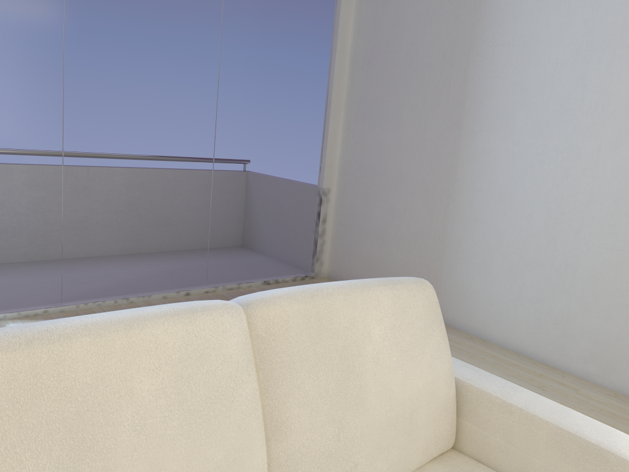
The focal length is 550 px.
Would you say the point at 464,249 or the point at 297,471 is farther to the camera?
the point at 464,249

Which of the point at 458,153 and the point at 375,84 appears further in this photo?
the point at 375,84

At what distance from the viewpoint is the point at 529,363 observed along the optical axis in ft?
10.7

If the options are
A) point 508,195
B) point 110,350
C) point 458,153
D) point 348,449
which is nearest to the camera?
point 110,350

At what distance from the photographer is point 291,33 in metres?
4.04

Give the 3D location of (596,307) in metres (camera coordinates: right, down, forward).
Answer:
(1.55, 0.39, 3.03)

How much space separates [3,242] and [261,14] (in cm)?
223

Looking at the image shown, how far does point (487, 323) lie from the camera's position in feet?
11.7

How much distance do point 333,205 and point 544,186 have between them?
184 centimetres

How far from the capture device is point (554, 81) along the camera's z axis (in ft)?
10.3

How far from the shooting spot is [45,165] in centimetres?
315

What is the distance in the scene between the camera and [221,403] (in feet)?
3.52

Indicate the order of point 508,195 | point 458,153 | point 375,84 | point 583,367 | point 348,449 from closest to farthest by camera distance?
point 348,449 → point 583,367 → point 508,195 → point 458,153 → point 375,84

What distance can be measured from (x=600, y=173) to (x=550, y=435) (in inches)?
80.6

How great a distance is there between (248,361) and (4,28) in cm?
265

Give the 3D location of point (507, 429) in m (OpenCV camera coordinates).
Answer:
(0.51, 0.51, 1.46)

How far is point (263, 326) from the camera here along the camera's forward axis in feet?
3.93

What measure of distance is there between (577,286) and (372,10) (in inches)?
97.9

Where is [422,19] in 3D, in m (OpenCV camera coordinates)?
(0.75, -1.50, 3.82)

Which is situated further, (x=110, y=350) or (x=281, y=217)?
(x=281, y=217)

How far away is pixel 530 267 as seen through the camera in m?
3.31

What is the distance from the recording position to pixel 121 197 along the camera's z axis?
347 centimetres

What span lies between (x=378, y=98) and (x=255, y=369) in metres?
3.33
